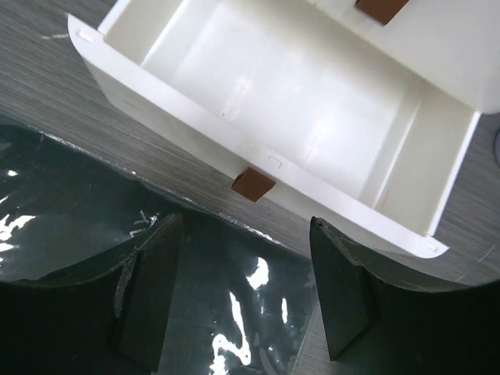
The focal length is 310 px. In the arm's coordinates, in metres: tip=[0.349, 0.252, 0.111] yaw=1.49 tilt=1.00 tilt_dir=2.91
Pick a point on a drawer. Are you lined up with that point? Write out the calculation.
Drawer: at (262, 85)
Spot straight below the gripper: (220, 222)
Offset right in the picture ≈ 0.034 m
Offset up in the picture ≈ 0.115 m
Picture right, in the arm's axes = (cos(yaw), sin(yaw)) = (cos(1.49), sin(1.49)) = (0.081, 0.997)
Picture up, in the arm's axes = (-sin(yaw), cos(yaw)) = (-0.997, 0.081)
Move = offset right × picture right + offset up × picture up = 0.034 × (0.081, 0.997) + 0.115 × (-0.997, 0.081) = (-0.112, 0.043) m
Goal = tip + move = (0.349, 0.252) + (-0.112, 0.043) = (0.237, 0.295) m
Distance to move = √((-0.112)² + 0.043²) = 0.120 m
Lined up (within 0.02 m)? 0.120 ≥ 0.02, so no
